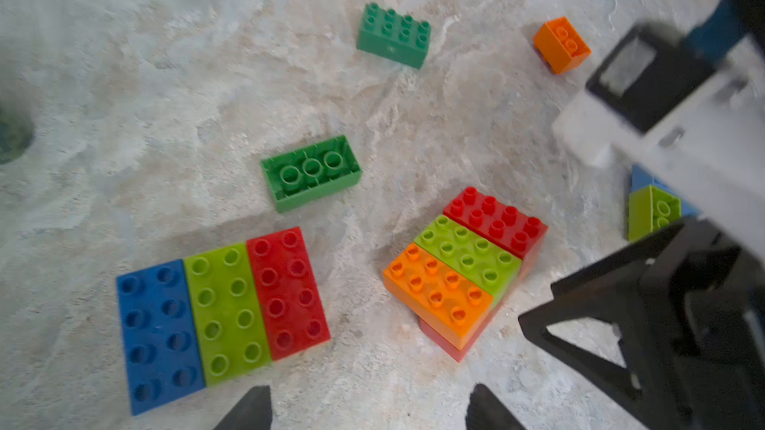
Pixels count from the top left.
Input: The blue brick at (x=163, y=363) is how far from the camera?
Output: Roughly 14.3 cm
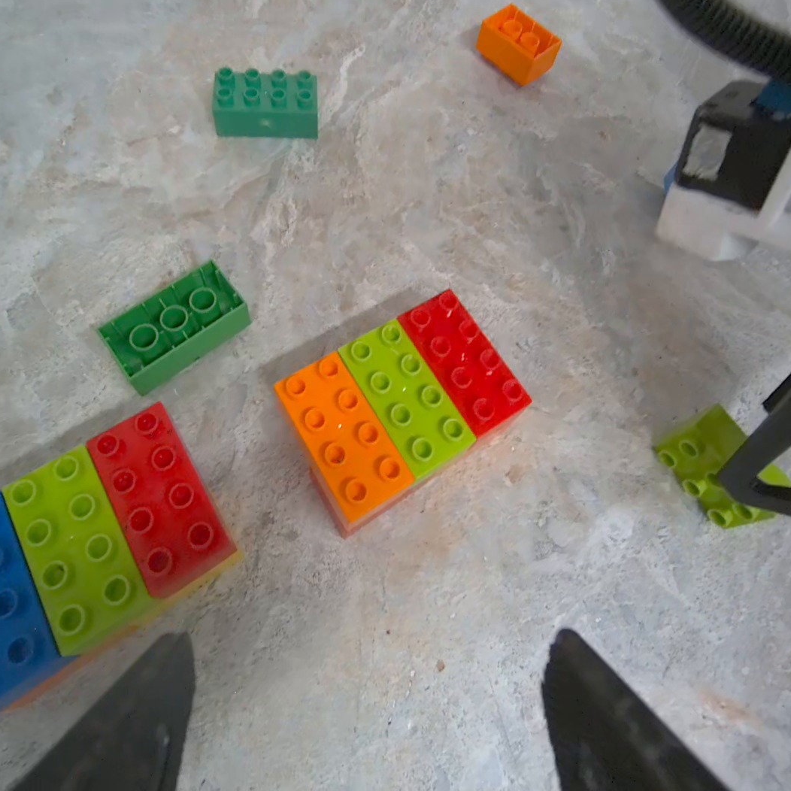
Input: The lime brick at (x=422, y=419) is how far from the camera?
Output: Roughly 21.1 cm
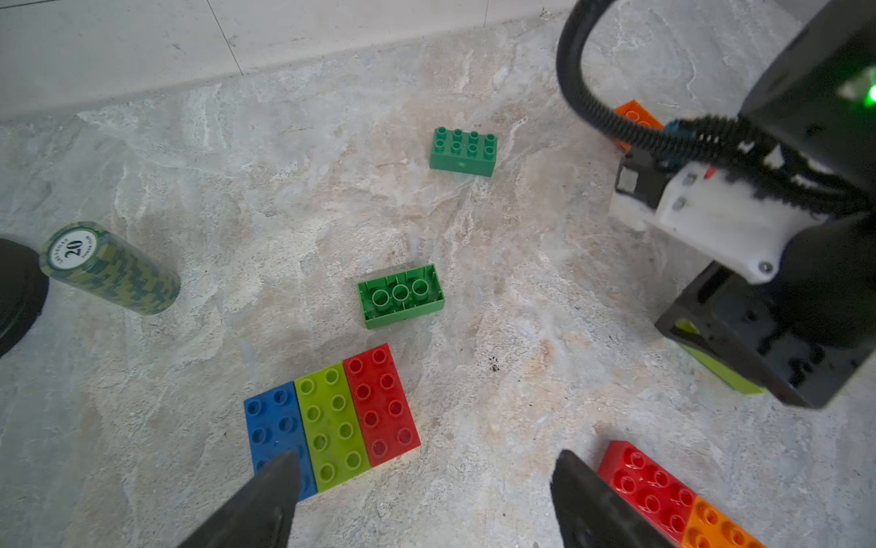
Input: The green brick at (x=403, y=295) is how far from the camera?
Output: Roughly 24.5 cm
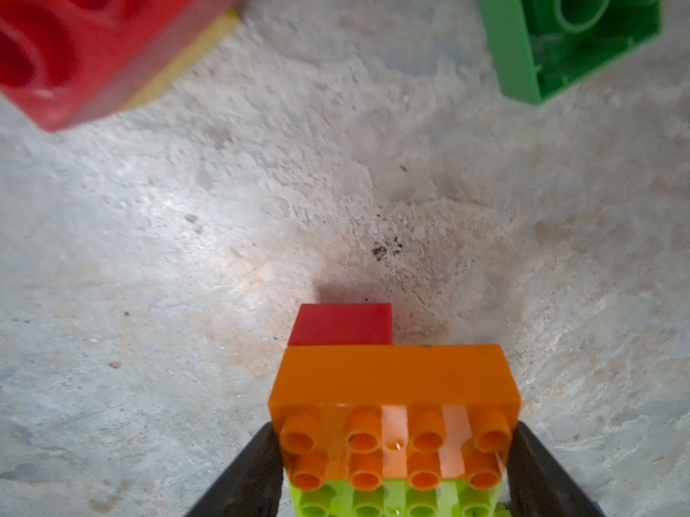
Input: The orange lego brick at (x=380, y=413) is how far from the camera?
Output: Roughly 8.2 cm
